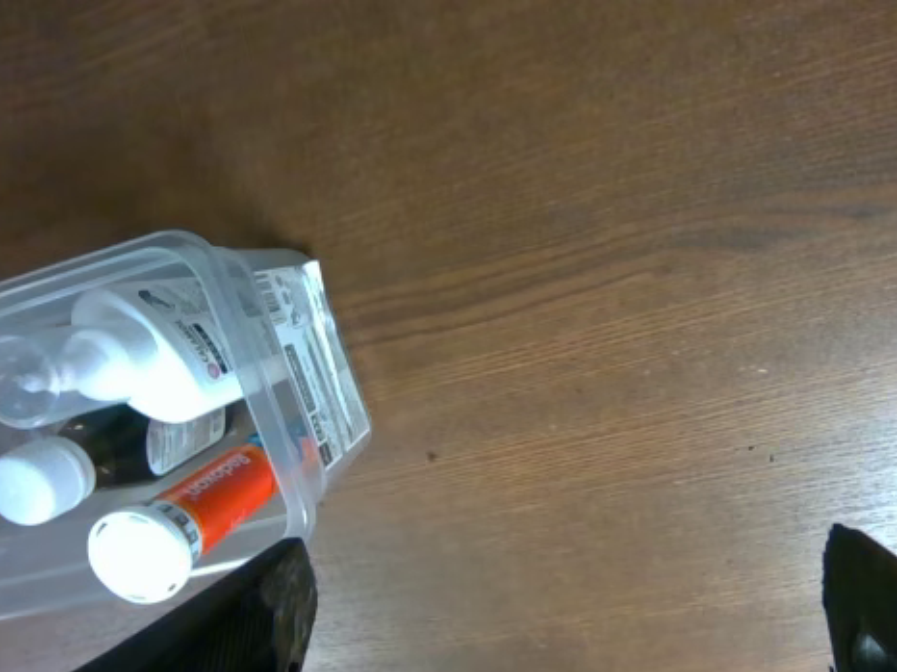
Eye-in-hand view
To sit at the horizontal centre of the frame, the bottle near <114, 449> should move right.
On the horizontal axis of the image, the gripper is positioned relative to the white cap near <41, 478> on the right.
